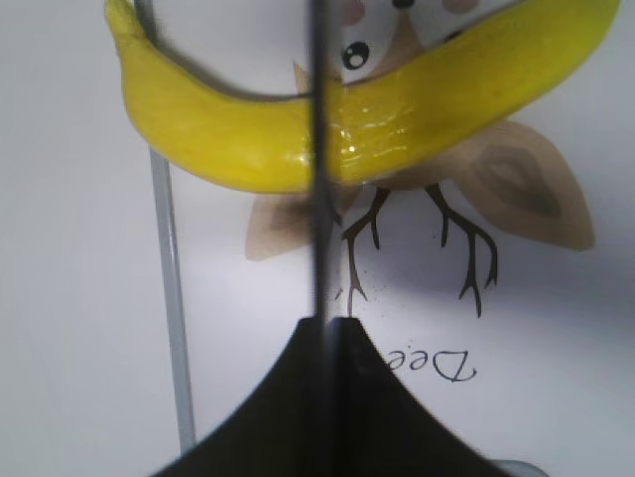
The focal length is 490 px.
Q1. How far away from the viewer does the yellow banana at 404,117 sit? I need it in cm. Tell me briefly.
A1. Roughly 16.1 cm from the viewpoint.

